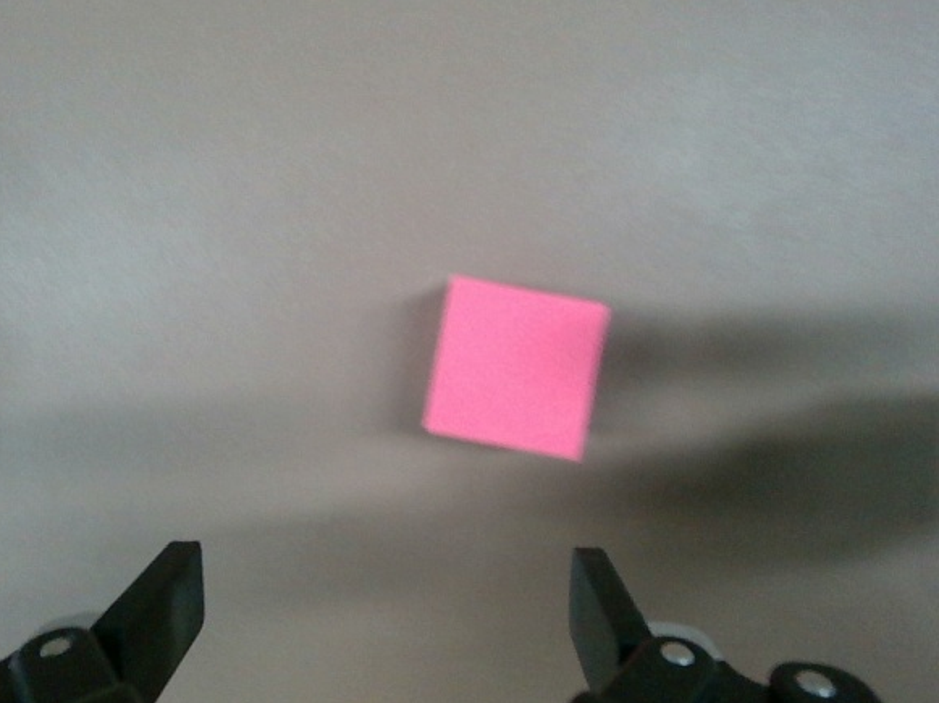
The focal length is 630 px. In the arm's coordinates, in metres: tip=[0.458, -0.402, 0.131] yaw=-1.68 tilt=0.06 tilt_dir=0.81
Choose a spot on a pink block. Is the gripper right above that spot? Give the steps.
Pink block: at (521, 349)
Going straight down, the gripper lands at: (418, 456)
Gap right in the picture ≈ 0.043 m
Gap up in the picture ≈ 0.054 m
Picture right, in the arm's axes = (cos(yaw), sin(yaw)) = (cos(-1.68), sin(-1.68)) = (-0.109, -0.994)
Picture up, in the arm's axes = (-sin(yaw), cos(yaw)) = (0.994, -0.109)
Move = gap right × picture right + gap up × picture up = 0.043 × (-0.109, -0.994) + 0.054 × (0.994, -0.109) = (0.049, -0.049) m
Goal = tip + move = (0.458, -0.402) + (0.049, -0.049) = (0.507, -0.451) m
Length of the move = √(0.049² + (-0.049)²) = 0.069 m
Lined up (within 0.02 m)? 0.069 ≥ 0.02, so no
